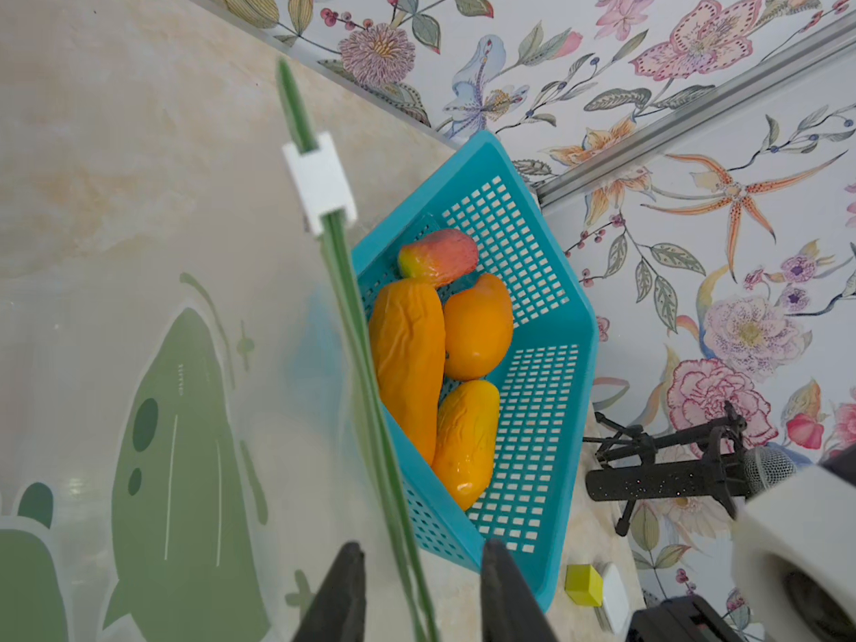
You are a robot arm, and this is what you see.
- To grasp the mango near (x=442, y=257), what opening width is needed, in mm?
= 49
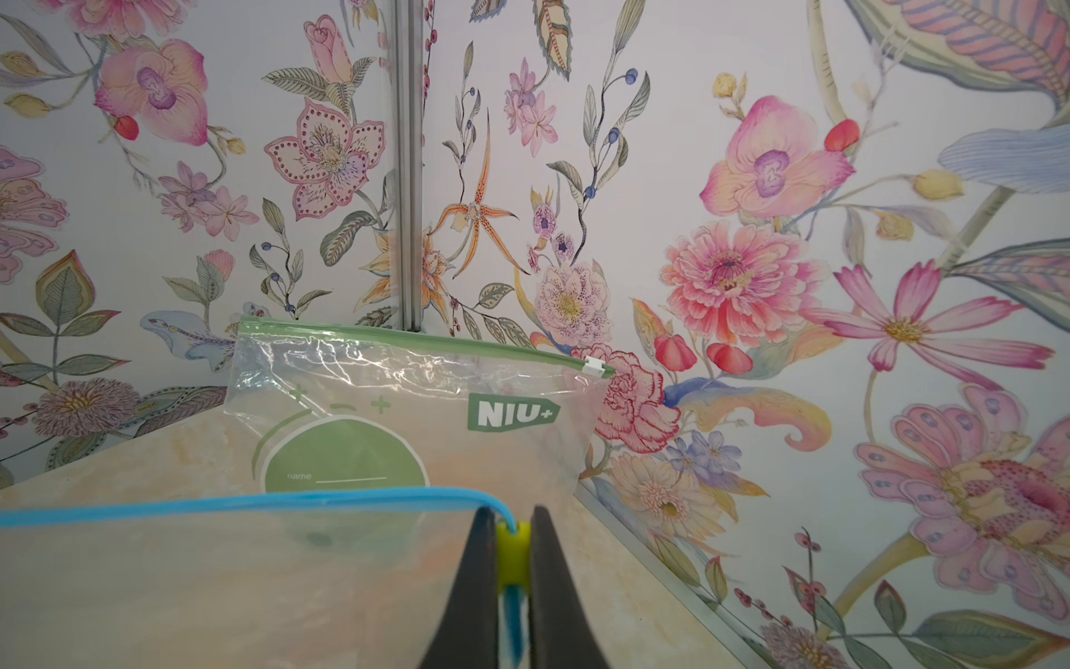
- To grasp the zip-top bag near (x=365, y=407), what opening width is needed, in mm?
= 101
